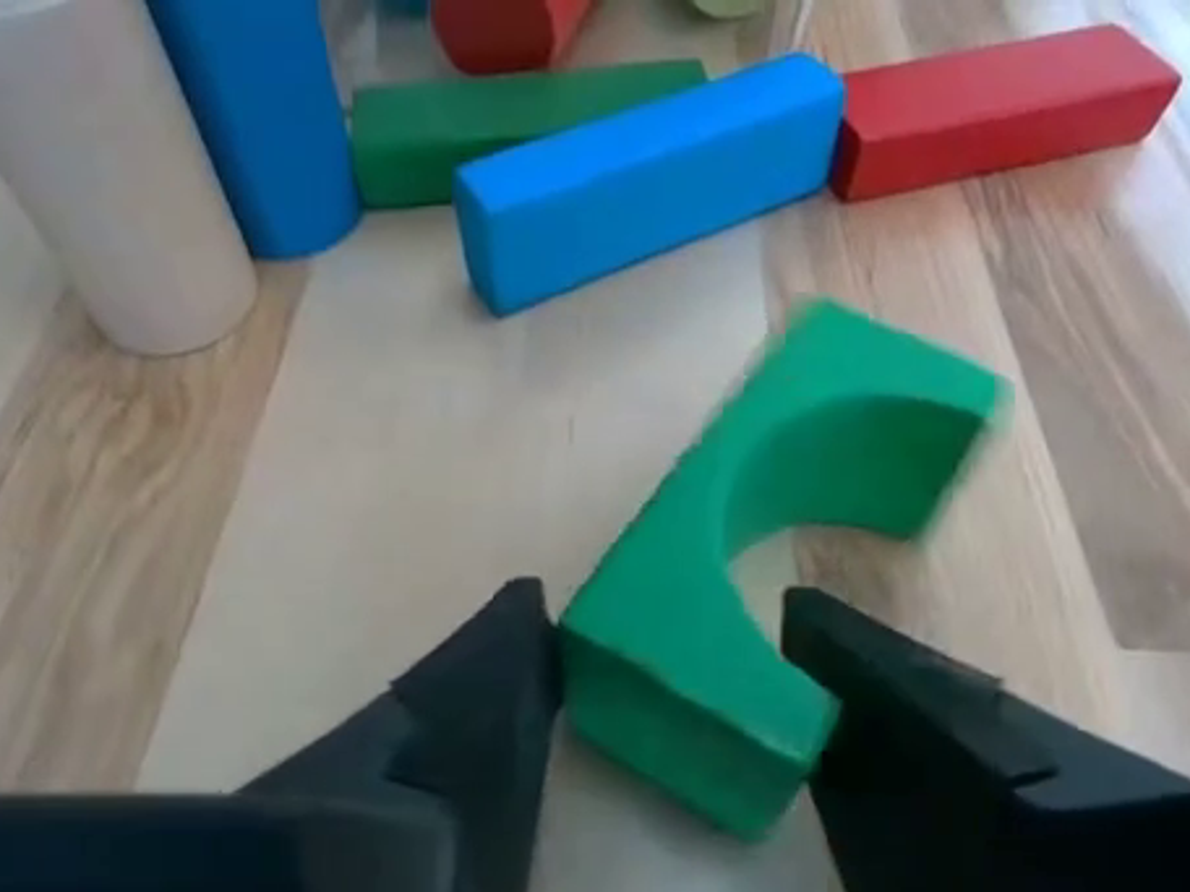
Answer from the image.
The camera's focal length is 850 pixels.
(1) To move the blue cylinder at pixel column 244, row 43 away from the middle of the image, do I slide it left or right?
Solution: Left
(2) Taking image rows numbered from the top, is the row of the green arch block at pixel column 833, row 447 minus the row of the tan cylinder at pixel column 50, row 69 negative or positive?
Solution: Positive
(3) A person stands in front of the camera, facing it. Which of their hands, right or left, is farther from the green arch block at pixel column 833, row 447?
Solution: Right
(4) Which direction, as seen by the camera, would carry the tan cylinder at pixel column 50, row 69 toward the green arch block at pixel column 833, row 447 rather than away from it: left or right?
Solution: Right
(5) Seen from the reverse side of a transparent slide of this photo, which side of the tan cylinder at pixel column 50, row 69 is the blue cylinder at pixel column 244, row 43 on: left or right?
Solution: Left
